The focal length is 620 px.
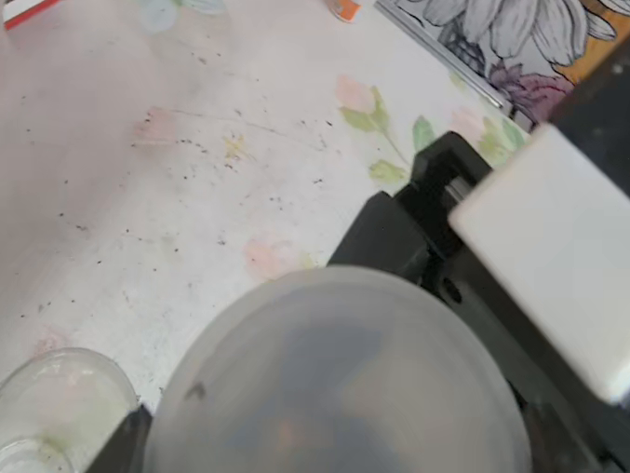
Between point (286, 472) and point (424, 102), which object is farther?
point (424, 102)

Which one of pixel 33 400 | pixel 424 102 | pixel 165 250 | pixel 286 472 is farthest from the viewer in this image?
pixel 424 102

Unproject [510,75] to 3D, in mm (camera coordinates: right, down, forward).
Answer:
(240, -186, 737)

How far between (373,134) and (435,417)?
50.0 centimetres

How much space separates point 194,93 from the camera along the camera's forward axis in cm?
51.8

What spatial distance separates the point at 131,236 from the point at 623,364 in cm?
40.5

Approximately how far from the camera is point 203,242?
47.3 cm

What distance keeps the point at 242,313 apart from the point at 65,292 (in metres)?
0.35

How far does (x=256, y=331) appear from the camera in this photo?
0.327ft

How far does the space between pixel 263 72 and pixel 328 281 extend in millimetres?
481

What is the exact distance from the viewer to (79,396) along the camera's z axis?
24.3cm

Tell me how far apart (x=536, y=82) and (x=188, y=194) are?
0.46m

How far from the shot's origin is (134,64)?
503mm

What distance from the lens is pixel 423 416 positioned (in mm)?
97

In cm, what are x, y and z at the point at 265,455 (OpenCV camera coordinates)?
(-0.7, 2.8, 9.7)

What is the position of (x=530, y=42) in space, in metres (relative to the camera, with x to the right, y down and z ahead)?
(0.252, -0.213, 0.693)

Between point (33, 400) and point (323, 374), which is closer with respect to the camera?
point (323, 374)

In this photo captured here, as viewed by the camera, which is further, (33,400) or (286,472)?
(33,400)

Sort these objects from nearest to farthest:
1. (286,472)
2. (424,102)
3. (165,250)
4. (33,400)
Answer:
(286,472), (33,400), (165,250), (424,102)

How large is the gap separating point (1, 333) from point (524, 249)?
380 mm

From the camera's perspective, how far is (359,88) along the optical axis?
59.7 centimetres

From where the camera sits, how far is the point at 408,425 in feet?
0.32

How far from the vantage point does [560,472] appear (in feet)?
0.28
